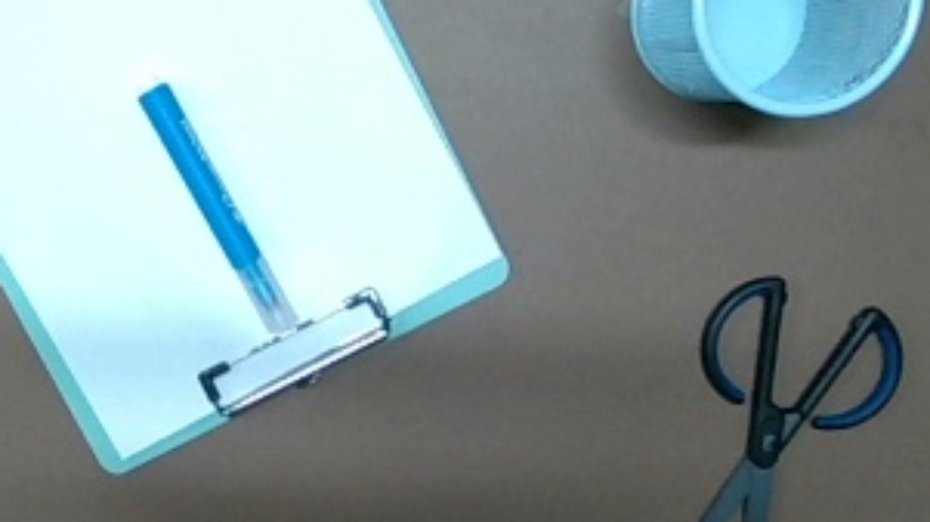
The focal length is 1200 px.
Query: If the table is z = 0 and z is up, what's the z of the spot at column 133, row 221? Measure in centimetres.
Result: 0.0
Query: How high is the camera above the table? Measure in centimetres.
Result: 57.4
